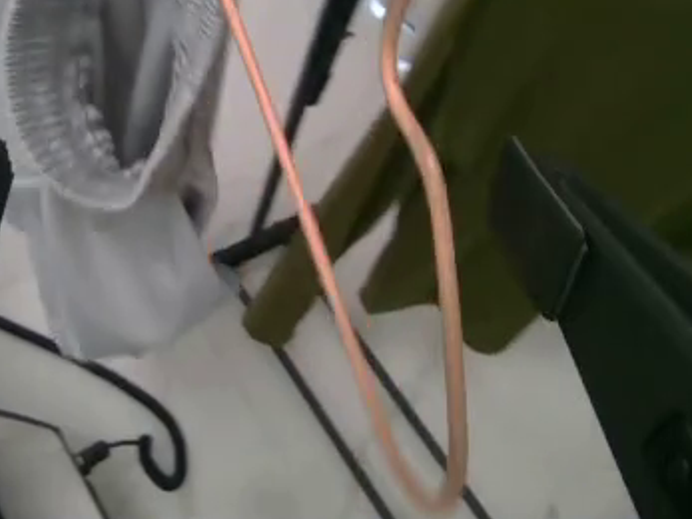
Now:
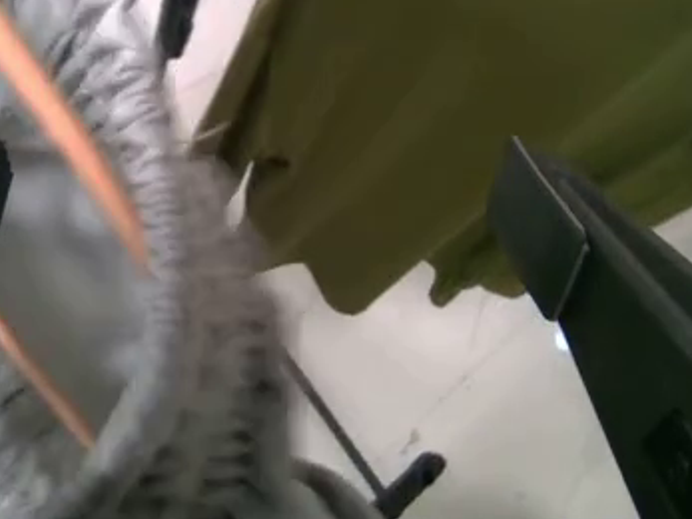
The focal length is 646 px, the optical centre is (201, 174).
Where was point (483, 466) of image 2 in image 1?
out of view
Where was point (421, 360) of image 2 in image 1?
[557, 428]
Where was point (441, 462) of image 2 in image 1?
out of view
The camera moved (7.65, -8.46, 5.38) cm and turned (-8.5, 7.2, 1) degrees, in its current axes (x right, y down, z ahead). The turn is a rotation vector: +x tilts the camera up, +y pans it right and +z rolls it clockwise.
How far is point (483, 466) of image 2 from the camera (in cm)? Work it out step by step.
Match in image 1: out of view, so can't triangulate
Estimated depth ~ 116.9 cm
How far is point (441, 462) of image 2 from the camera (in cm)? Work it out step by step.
Match in image 1: out of view, so can't triangulate
Estimated depth ~ 112.8 cm
